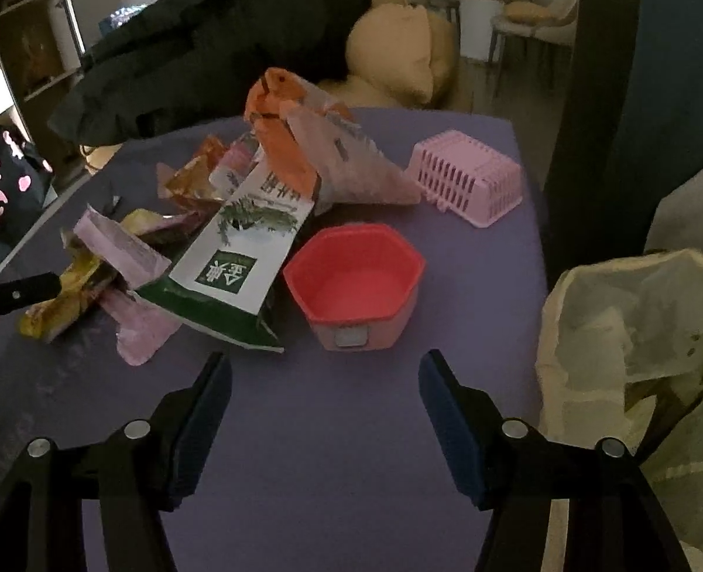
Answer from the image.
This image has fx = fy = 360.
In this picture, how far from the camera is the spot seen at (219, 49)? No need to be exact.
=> 0.45 metres
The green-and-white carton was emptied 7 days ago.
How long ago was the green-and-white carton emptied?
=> It was emptied 7 days ago.
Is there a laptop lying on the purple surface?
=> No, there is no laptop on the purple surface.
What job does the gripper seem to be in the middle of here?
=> It seems to be clearing wrappers and other rubbish off a surface, probably into the lined bin beside it.
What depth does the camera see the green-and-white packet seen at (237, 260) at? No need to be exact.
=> 0.19 metres
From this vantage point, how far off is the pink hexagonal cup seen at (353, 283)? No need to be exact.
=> 0.20 metres
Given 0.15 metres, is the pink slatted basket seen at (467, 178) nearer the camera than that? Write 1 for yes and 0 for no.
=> 0
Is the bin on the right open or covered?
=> Open at the top
